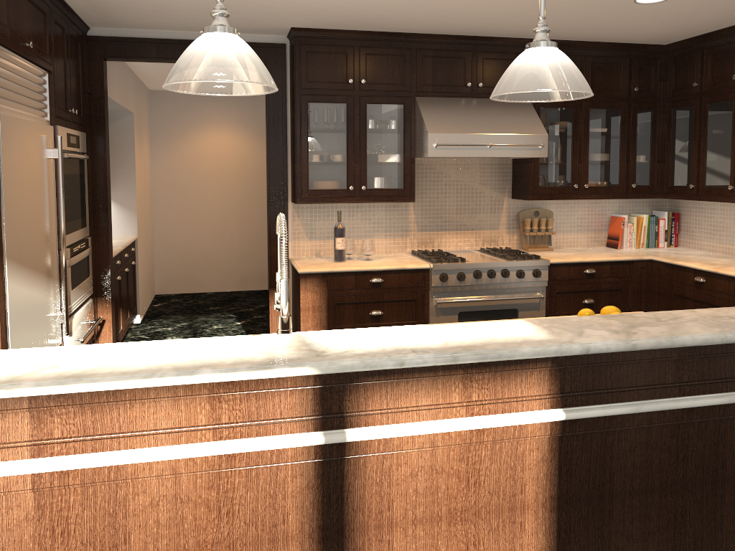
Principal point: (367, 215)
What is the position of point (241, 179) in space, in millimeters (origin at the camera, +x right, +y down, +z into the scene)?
(-1639, -468, 8248)

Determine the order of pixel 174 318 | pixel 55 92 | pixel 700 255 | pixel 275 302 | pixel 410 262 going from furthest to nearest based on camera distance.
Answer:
pixel 174 318, pixel 700 255, pixel 410 262, pixel 55 92, pixel 275 302

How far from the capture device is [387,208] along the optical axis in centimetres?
506

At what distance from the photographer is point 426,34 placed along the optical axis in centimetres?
470

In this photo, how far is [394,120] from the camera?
4.72 m

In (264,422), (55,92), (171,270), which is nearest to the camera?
(264,422)

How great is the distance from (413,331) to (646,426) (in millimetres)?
729

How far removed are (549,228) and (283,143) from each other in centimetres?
229

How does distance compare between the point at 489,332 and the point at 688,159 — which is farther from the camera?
the point at 688,159

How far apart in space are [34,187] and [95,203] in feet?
4.76

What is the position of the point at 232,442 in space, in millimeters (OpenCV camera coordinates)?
(-337, 564, 1577)

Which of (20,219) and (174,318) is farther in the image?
(174,318)

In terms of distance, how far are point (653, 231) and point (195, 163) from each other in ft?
17.8

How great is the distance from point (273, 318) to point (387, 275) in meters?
1.04

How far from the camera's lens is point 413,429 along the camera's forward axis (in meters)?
1.67

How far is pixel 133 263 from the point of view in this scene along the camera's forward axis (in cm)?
627

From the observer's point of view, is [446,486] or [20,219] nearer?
[446,486]

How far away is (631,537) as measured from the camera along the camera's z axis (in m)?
1.88

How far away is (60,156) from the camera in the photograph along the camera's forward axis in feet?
11.5

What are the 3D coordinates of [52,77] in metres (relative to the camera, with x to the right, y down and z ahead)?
(-1.75, -0.77, 3.52)

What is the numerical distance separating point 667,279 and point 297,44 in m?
3.25

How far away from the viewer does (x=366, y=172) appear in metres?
4.69

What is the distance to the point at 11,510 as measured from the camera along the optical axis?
149cm
